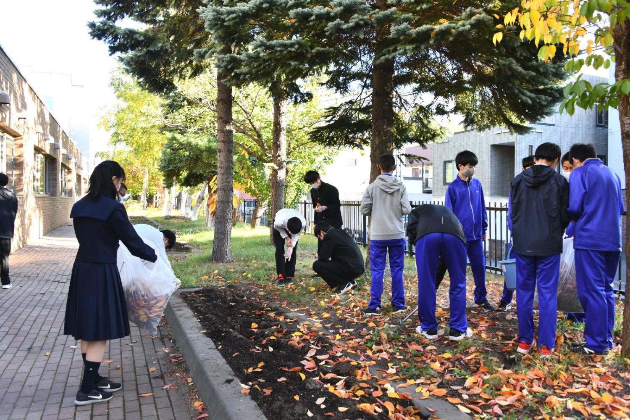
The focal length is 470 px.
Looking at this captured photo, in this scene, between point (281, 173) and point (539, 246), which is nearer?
point (539, 246)

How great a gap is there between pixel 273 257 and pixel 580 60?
7919 mm

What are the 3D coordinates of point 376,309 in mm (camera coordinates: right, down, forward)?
(720, 1152, 5508)

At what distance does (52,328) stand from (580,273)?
5913 millimetres

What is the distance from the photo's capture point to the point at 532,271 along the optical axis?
4.01 meters

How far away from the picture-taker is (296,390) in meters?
3.56

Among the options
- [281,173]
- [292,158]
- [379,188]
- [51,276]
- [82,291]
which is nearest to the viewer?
[82,291]

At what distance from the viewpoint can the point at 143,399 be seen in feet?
12.7

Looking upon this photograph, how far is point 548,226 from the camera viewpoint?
388 centimetres

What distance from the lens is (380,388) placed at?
11.7 ft

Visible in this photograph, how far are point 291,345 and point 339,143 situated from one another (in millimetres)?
5812

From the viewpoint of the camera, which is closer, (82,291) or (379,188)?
(82,291)

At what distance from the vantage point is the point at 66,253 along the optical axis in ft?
43.8

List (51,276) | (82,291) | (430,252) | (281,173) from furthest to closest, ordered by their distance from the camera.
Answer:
1. (281,173)
2. (51,276)
3. (430,252)
4. (82,291)

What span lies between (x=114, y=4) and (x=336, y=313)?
25.9ft

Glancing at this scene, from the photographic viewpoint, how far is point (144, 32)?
941cm

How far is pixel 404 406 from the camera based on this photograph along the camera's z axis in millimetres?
3293

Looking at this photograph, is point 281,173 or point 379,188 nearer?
point 379,188

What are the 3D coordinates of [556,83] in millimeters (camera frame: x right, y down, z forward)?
(3431, -1801, 6727)

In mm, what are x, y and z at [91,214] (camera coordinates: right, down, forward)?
(-1716, 32, 3643)

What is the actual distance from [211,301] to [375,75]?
428cm

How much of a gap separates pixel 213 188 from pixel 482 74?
16.4 metres

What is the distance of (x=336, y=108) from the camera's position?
896 cm
